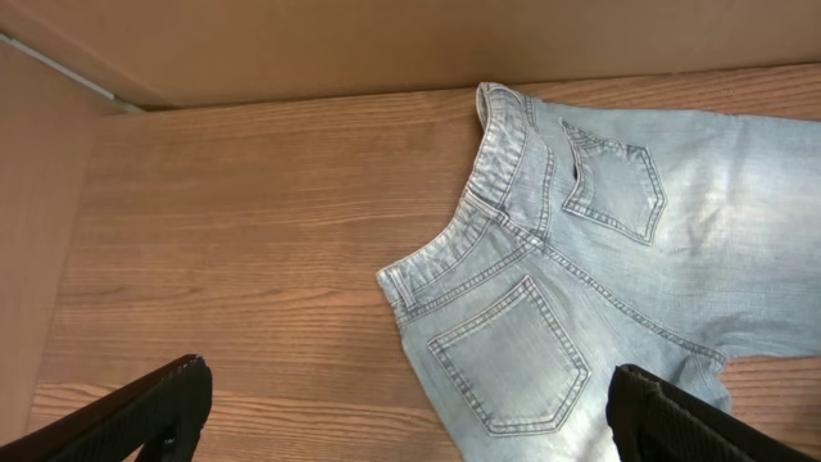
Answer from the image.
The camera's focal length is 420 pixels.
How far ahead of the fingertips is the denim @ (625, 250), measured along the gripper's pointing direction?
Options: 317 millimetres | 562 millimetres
317 millimetres
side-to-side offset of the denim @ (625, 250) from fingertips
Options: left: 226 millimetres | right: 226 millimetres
right: 226 millimetres
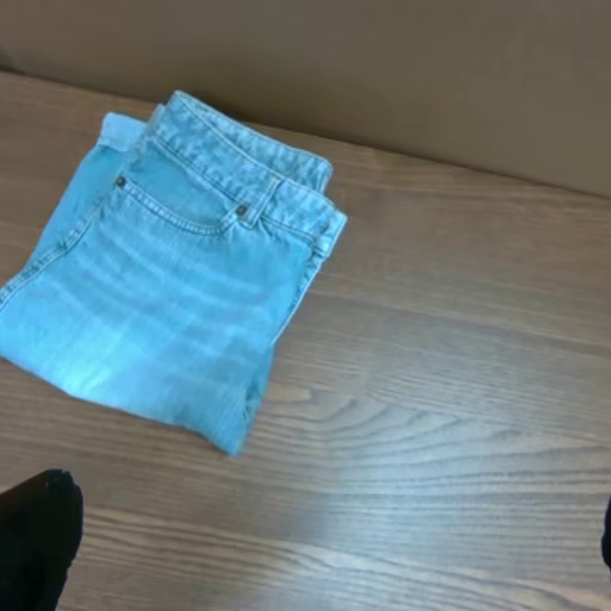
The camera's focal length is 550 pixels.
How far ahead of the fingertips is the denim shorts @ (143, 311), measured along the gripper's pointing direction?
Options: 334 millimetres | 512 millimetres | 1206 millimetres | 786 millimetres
334 millimetres
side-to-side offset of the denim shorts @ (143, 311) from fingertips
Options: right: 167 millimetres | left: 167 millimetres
left: 167 millimetres
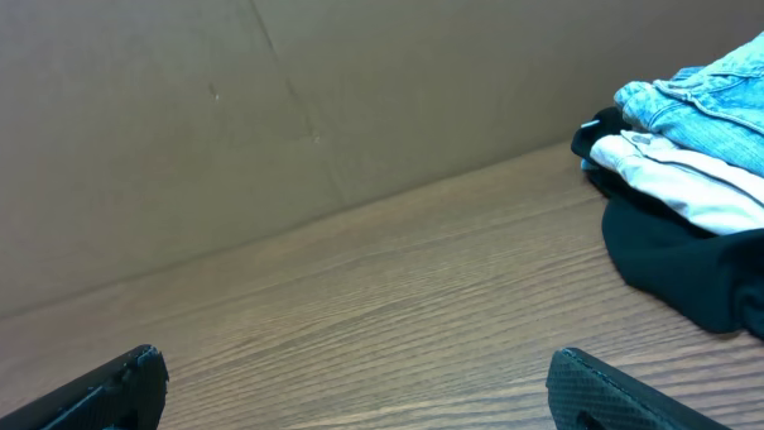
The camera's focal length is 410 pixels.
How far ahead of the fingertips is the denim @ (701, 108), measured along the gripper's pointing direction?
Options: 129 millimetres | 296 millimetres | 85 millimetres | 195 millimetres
296 millimetres
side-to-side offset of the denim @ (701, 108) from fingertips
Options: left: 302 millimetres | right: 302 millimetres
right: 302 millimetres
